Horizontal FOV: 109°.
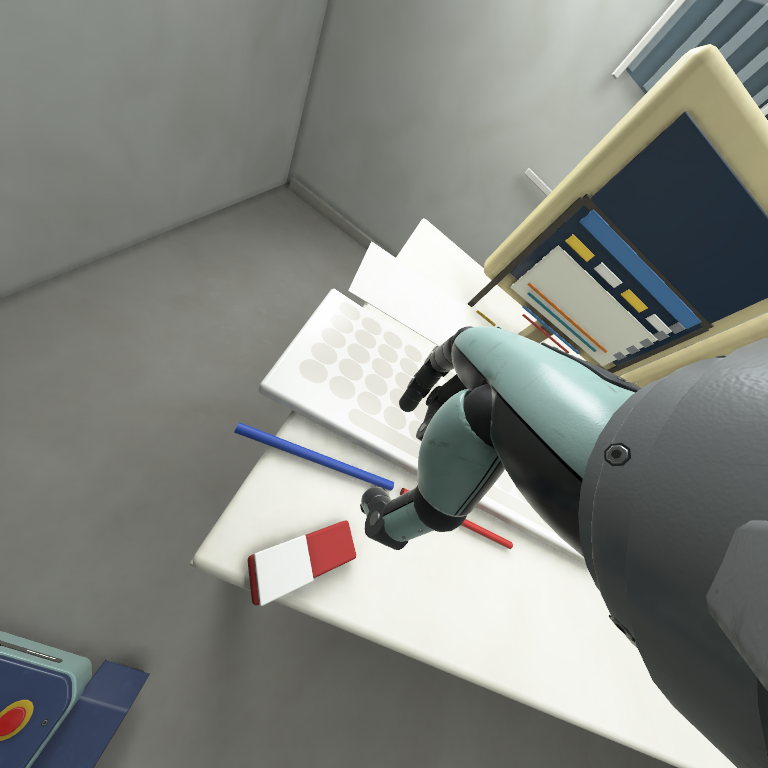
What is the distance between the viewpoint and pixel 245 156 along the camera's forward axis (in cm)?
151.3

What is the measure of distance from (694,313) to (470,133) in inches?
60.52

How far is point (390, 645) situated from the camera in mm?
360

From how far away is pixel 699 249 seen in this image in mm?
672

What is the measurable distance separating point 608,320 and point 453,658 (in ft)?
3.168

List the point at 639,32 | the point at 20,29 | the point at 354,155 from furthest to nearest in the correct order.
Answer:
1. the point at 354,155
2. the point at 639,32
3. the point at 20,29

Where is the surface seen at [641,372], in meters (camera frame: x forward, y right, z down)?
(0.998, 0.953, -0.043)

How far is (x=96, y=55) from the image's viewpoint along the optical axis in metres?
0.763

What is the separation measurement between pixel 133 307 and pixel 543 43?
2211 mm

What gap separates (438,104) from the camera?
60.01 inches

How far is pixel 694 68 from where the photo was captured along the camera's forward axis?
505 millimetres

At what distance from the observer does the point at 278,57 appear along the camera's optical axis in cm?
131.7

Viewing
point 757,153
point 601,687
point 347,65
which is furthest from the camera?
point 347,65

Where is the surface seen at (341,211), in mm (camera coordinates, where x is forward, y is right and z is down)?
(2082, -328, -1333)

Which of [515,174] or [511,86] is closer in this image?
[511,86]

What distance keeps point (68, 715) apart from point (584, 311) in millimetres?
1584

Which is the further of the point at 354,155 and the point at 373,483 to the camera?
the point at 354,155

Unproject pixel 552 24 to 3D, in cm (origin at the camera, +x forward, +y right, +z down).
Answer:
(123.7, 77.4, -165.0)

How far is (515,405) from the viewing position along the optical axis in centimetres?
7.1

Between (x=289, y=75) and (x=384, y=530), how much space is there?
2235 mm

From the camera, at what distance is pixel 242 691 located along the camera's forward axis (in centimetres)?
75.9

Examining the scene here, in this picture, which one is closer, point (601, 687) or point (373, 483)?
point (373, 483)

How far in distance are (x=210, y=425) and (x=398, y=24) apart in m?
2.144
